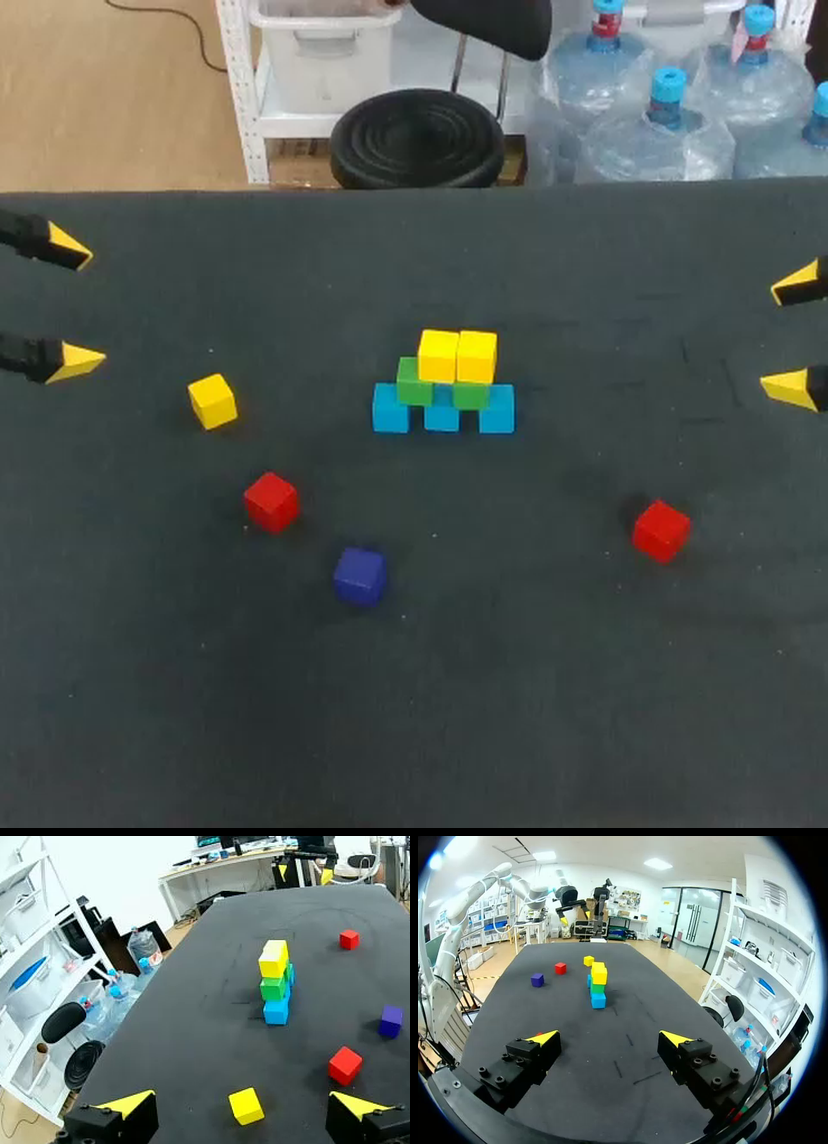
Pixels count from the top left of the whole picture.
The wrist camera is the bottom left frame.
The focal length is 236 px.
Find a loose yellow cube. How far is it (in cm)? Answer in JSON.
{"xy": [247, 1106], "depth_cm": 24.9}
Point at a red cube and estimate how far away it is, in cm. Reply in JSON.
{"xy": [344, 1065], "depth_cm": 25.0}
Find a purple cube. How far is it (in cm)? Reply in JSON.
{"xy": [392, 1021], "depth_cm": 26.9}
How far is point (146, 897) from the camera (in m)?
2.486
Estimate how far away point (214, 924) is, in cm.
71.4
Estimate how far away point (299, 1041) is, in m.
0.327
